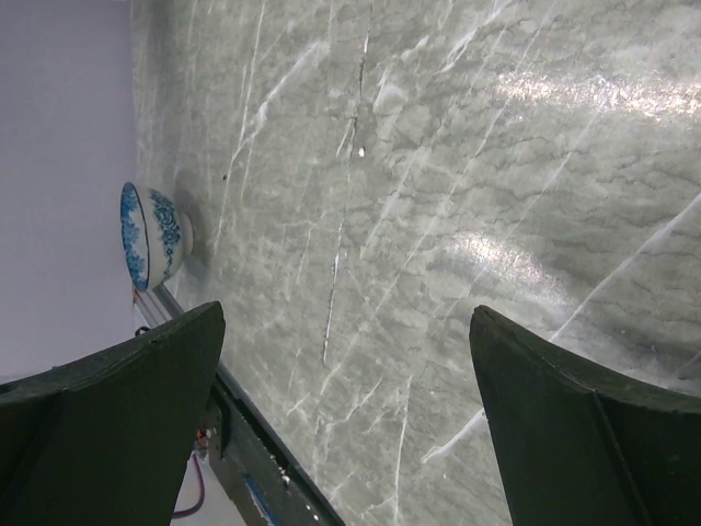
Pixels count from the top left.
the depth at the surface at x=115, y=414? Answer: ~8.5 centimeters
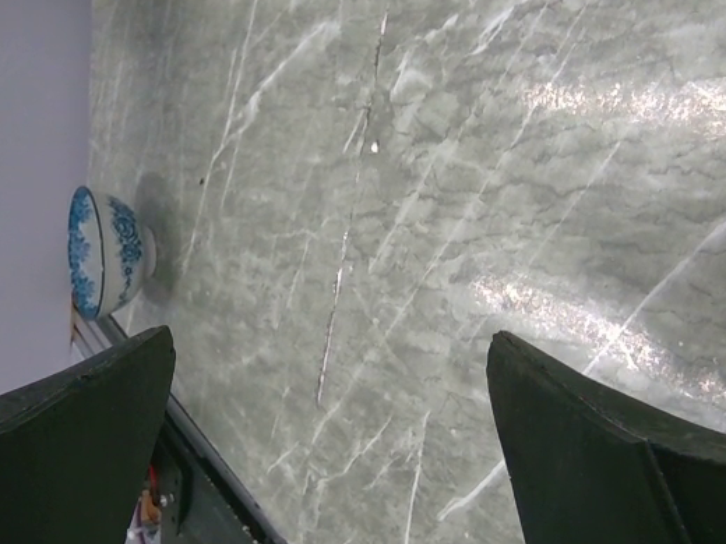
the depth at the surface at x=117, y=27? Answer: ~54.1 centimeters
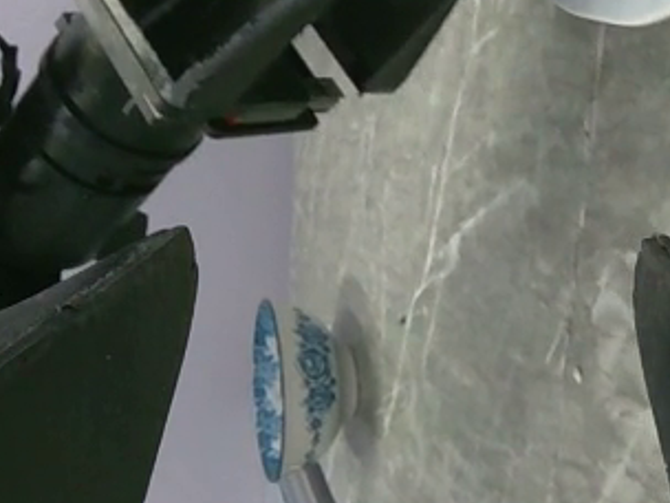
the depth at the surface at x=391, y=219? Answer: ~51.1 centimeters
